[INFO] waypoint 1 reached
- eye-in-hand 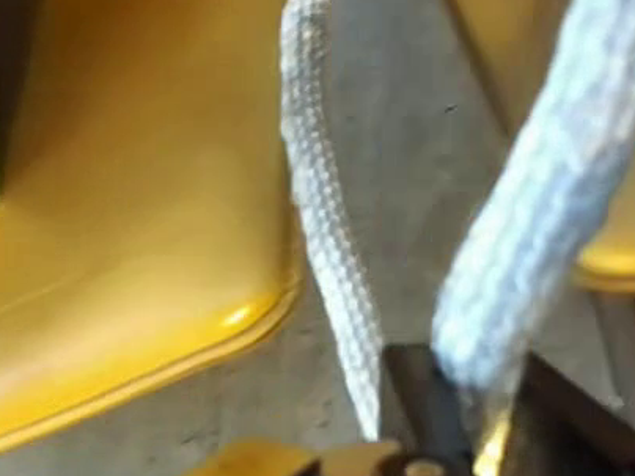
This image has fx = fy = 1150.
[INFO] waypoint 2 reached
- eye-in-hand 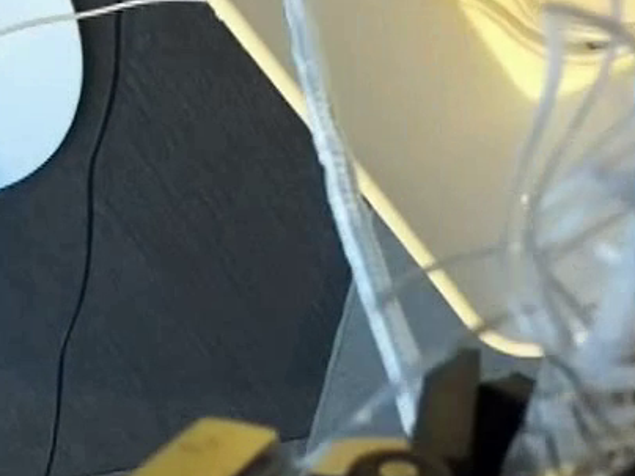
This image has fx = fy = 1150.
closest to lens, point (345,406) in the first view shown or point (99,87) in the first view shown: Point (99,87) in the first view shown.
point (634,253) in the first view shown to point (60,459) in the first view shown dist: 355mm.
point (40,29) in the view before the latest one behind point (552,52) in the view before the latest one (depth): 90mm.
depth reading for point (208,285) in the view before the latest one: 348mm.
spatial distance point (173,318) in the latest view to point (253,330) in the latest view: 125mm.
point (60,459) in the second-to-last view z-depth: 584mm.
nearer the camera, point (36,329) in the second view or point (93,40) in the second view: Point (93,40) in the second view.
